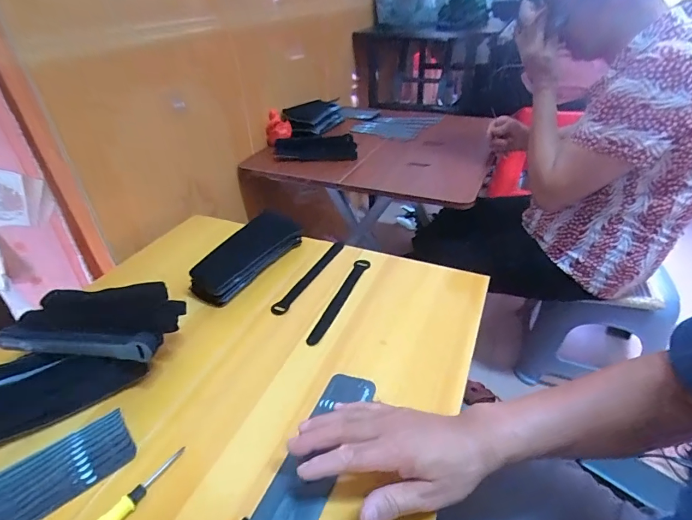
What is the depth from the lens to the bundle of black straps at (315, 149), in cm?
95.5
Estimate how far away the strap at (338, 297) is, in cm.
58.1
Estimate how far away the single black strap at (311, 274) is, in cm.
62.9
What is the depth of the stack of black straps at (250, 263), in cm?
63.9
